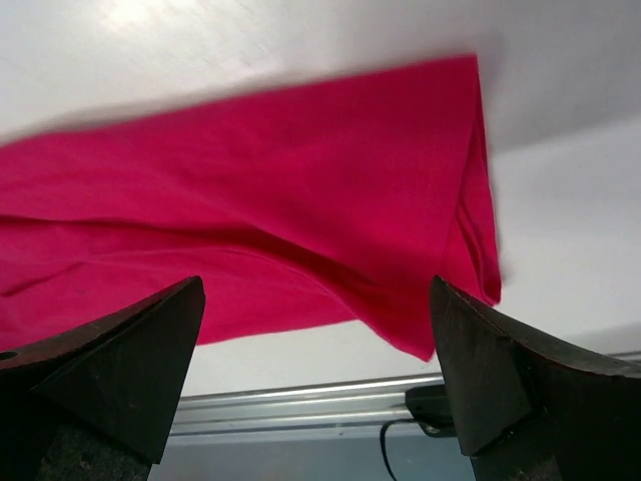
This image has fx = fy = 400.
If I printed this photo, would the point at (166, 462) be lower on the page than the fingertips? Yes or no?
yes
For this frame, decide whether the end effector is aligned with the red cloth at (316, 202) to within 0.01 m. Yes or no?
no
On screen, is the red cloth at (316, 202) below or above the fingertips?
above
